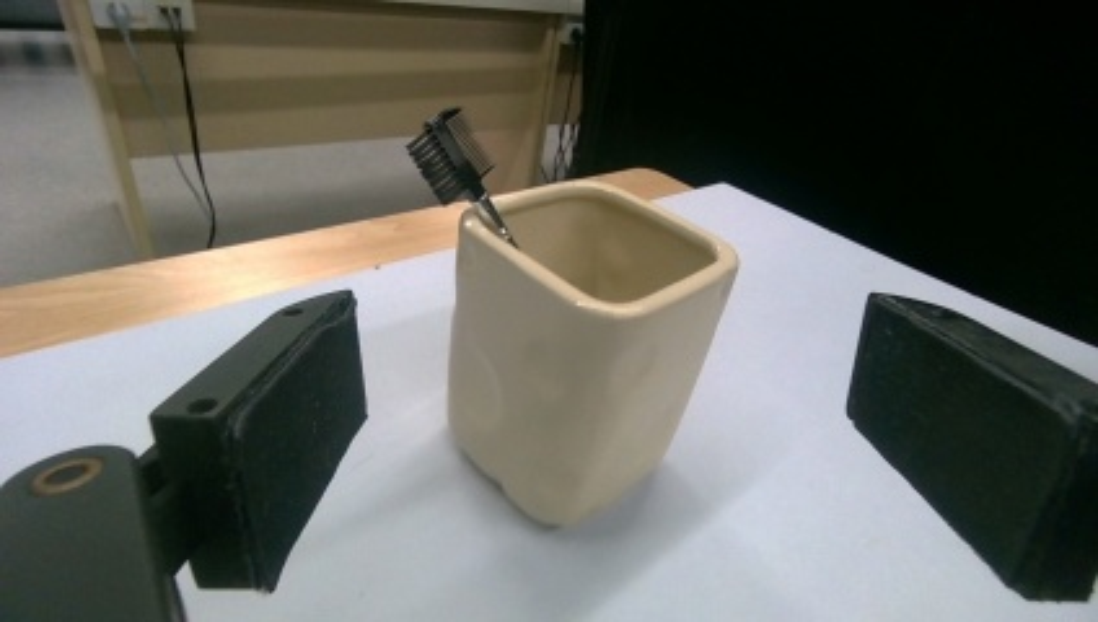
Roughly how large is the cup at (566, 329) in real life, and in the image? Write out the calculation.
True span ~ 12.8 cm
Edges: (502, 486), (622, 194)
Span in the image = sqrt((622 - 502)**2 + (486 - 194)**2) = 316 px
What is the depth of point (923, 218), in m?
1.018
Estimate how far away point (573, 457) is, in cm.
19.4
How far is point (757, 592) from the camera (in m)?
0.215
